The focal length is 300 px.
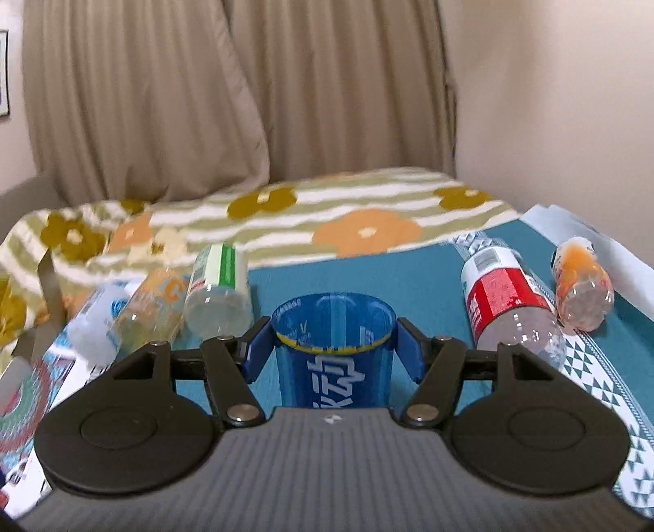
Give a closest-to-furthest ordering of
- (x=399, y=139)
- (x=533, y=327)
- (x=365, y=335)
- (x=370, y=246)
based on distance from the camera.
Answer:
1. (x=365, y=335)
2. (x=533, y=327)
3. (x=370, y=246)
4. (x=399, y=139)

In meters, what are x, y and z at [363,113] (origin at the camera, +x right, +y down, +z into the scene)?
(0.151, -0.661, 1.320)

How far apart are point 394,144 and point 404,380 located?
138.7 centimetres

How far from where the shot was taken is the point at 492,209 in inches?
30.96

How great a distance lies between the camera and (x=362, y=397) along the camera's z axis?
0.388ft

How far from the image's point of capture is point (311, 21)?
3.510 feet

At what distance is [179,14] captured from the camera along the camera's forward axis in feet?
2.978

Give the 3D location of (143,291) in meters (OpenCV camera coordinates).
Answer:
(-0.174, 0.033, 0.243)

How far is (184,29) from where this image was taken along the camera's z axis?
93.9 centimetres

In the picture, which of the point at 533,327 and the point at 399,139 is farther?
the point at 399,139

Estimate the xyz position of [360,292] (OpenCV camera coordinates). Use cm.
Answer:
(3.0, 3.8, 31.0)

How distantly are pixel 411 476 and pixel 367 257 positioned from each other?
1.096ft

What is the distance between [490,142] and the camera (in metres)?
1.038

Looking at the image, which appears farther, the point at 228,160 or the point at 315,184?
the point at 228,160

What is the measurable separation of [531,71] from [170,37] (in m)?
1.445

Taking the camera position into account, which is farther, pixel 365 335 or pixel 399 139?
pixel 399 139

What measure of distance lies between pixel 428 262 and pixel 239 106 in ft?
3.584

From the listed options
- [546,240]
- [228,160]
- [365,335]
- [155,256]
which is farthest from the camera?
[228,160]

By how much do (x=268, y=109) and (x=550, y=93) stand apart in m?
1.135

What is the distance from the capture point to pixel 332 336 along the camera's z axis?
15.5 centimetres

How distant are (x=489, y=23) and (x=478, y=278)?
1141 millimetres

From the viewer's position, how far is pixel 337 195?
1.050 m

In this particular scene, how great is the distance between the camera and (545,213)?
37.2 centimetres
